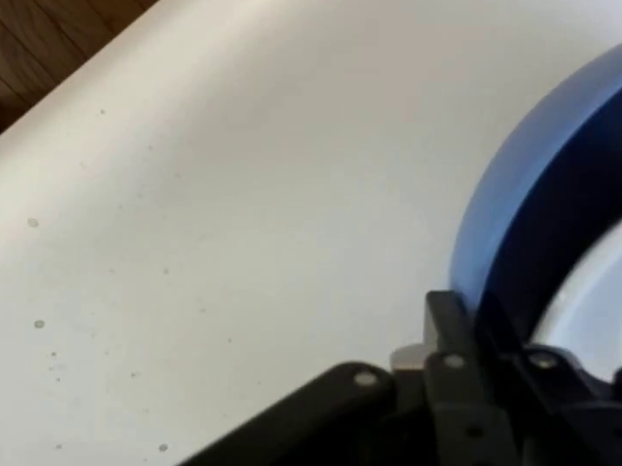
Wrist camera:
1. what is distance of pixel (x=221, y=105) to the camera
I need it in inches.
7.1 in
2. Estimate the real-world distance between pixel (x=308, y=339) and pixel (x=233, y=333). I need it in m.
0.025 m
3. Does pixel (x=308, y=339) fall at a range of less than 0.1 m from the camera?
no
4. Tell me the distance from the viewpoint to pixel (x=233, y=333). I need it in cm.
20.4 cm
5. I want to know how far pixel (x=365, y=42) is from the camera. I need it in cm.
18.6 cm
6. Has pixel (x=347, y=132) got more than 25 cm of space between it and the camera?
no
